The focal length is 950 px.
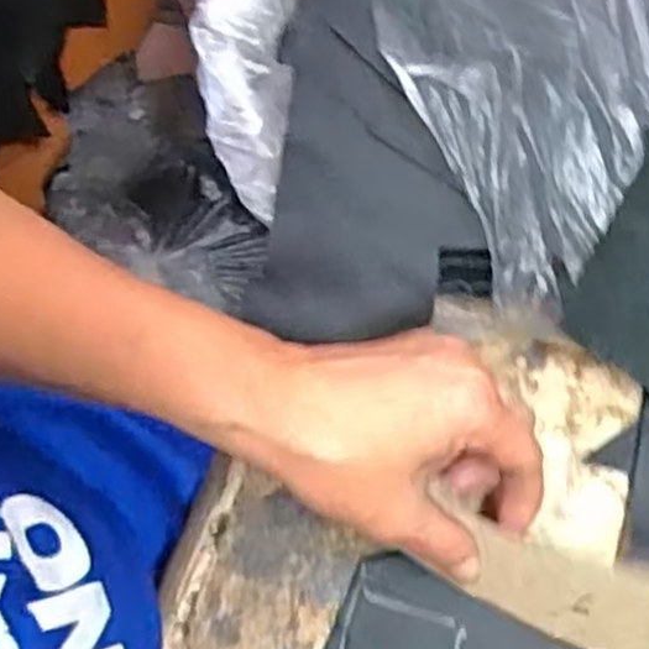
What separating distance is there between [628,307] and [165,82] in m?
0.934

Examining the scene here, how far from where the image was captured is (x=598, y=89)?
14.48 inches

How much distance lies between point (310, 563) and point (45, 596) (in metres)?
0.101

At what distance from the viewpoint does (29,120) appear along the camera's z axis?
2.898 ft

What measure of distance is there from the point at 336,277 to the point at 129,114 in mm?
885

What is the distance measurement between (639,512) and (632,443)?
0.029 meters

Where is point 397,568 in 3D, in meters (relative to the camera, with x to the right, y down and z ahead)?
(0.030, 0.096, 0.388)

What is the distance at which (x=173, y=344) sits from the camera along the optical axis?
339 mm

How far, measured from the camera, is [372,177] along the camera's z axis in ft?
1.294

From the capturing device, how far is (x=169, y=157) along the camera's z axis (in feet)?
3.760

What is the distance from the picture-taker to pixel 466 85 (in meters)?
0.370

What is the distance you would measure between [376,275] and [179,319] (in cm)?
9.2

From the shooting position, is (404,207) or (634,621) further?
(404,207)

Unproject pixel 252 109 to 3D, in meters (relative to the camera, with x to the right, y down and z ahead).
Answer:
(-0.032, -0.099, 0.438)

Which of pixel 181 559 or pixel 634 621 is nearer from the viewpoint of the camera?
pixel 634 621

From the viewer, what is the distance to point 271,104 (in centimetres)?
44.2

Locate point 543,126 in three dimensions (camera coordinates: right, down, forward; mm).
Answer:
(87, -78, 364)

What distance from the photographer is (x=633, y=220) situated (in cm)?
36.6

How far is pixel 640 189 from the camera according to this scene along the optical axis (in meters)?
0.368

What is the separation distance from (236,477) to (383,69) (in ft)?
0.592
